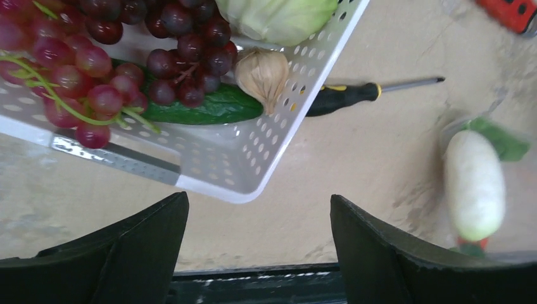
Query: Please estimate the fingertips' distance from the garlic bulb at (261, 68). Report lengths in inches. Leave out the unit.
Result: 4.4
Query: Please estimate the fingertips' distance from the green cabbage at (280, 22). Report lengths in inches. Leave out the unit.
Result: 4.6
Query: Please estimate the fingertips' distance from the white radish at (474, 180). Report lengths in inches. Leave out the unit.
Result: 11.3
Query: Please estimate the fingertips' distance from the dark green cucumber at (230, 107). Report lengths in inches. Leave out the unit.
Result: 4.4
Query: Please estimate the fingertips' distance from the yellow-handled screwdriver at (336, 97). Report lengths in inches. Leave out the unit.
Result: 6.5
